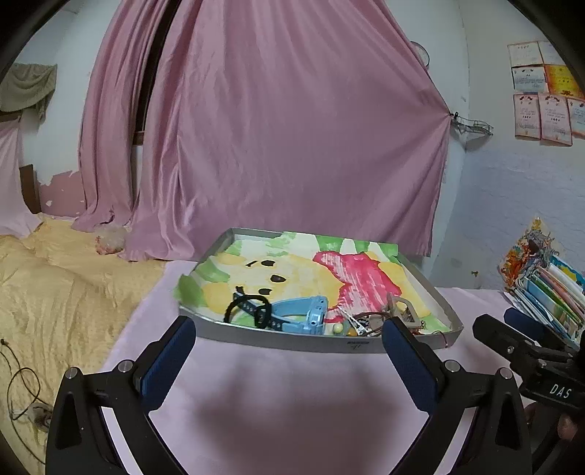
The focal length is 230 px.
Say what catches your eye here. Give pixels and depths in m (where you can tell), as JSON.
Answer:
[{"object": "pink curtain", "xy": [292, 128], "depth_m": 0.891}, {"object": "yellow blanket", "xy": [55, 292]}, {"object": "black hair tie", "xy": [245, 309]}, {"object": "shallow metal tray", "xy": [329, 345], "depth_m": 0.207}, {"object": "grey buckle strap", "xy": [400, 311]}, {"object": "blue watch strap", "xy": [300, 315]}]

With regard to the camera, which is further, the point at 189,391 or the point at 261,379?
the point at 261,379

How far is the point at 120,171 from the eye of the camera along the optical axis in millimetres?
983

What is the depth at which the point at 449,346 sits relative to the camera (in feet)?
0.765

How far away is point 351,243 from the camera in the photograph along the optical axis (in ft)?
1.407

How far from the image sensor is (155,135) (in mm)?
787

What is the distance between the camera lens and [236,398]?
15.7cm

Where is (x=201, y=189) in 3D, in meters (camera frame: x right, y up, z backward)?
(-0.375, 0.277, -0.881)

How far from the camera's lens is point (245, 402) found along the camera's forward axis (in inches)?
6.10

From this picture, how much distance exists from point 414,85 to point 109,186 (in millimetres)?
1851

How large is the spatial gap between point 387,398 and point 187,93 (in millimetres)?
1158

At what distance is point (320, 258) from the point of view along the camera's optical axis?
40.4 centimetres

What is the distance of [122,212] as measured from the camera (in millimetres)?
1107

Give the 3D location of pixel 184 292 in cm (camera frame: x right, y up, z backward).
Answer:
(-10.9, -3.9, -21.4)

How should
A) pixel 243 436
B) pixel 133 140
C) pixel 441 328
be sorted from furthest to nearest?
pixel 133 140 > pixel 441 328 > pixel 243 436

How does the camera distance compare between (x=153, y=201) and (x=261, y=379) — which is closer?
(x=261, y=379)

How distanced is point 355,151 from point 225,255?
2.848 ft

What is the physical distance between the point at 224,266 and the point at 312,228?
76.1 cm
